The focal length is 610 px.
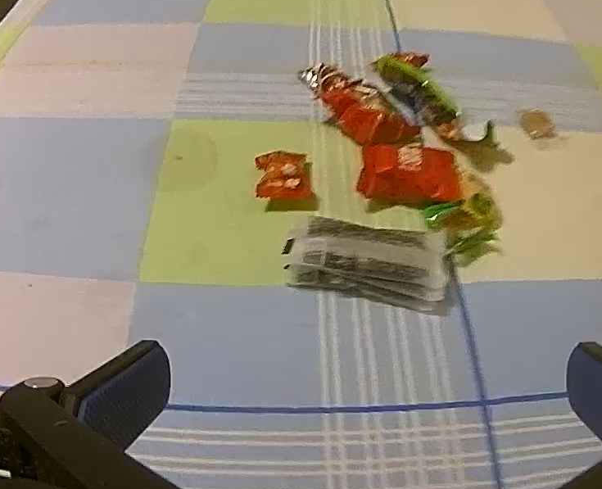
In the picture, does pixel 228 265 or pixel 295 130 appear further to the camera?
pixel 295 130

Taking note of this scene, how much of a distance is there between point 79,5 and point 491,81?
1.304 ft

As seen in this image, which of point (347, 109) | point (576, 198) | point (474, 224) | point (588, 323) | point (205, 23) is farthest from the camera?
point (205, 23)

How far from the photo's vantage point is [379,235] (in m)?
0.33

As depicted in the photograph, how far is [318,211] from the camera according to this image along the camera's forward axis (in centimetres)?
36.7

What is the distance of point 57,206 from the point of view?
36.2 centimetres

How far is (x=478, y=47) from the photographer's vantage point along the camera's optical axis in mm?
505

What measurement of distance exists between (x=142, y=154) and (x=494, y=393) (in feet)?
0.87

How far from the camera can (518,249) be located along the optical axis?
34.7cm

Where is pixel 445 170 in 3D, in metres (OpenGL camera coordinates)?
(0.088, 0.045, -0.365)

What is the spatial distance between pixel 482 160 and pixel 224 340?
21.5 centimetres

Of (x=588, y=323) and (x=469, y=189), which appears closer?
(x=588, y=323)

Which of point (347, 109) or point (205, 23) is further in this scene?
point (205, 23)

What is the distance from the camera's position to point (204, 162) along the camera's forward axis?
394 millimetres

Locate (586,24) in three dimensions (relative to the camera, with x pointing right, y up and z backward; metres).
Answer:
(0.288, 0.222, -0.547)

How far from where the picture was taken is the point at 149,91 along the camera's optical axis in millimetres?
447

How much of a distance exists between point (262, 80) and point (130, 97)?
102mm

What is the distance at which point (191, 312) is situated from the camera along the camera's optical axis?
1.031 ft

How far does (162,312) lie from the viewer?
31.4 cm

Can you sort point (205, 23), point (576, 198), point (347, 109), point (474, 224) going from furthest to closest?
point (205, 23)
point (347, 109)
point (576, 198)
point (474, 224)

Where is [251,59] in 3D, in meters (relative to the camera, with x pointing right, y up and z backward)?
(-0.042, 0.149, -0.480)

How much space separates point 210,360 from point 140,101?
8.98 inches

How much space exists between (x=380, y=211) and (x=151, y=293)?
144 mm
